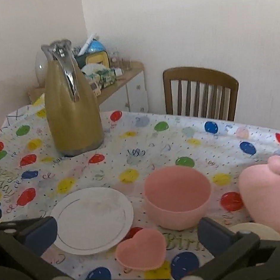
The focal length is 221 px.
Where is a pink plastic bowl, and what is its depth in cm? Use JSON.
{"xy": [176, 196], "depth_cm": 37.1}
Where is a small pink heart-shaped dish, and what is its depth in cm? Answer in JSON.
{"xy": [141, 249], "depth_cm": 31.1}
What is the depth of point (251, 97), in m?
1.10
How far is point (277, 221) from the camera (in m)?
0.32
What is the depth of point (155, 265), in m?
0.28
